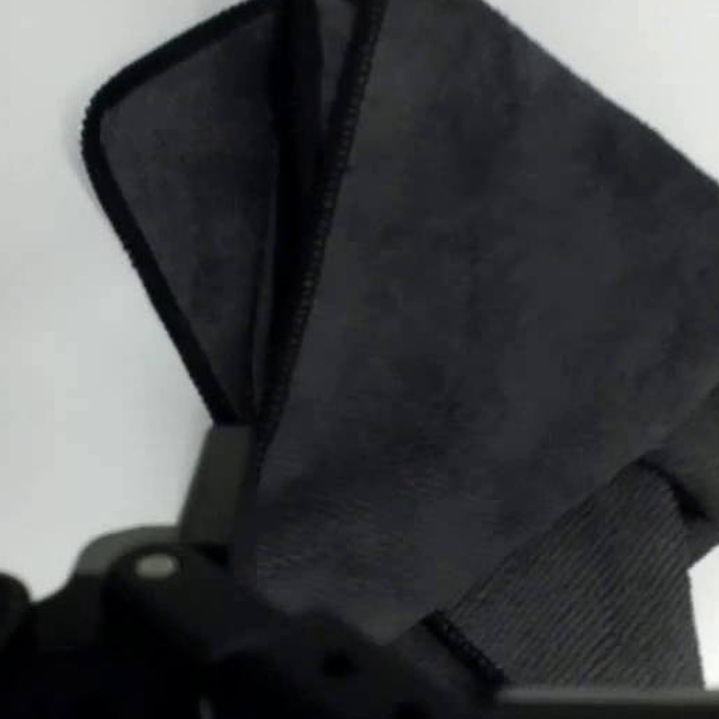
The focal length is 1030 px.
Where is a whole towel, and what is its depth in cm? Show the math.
Pixel: (489, 309)
Endpoints: (103, 88), (704, 552)
Apparent size = √((704 − 103)² + (552 − 88)²) = 759 px
Actual size ≈ 21.3 cm
Depth = focal length × actual size / apparent size = 1030 × 21.3 / 759 = 28.9 cm
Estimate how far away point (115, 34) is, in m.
0.296
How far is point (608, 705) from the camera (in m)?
0.096
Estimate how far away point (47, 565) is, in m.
0.301
